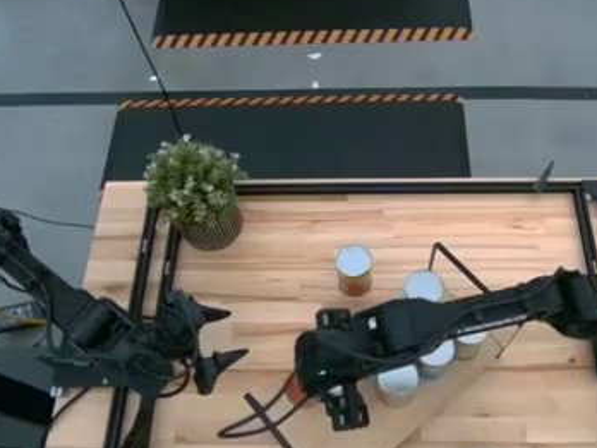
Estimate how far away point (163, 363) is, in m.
0.755
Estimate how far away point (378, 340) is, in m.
0.721
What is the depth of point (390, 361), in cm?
66.5
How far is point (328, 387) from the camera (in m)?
0.757
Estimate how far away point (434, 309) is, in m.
0.676
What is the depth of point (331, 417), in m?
0.781
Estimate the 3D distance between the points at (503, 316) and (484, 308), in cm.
2.5
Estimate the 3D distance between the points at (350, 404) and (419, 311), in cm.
20.1
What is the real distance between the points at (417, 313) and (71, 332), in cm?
47.7
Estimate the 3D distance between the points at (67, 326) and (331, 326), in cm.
36.5
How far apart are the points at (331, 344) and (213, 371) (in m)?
0.255
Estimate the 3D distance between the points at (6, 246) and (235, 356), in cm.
36.4
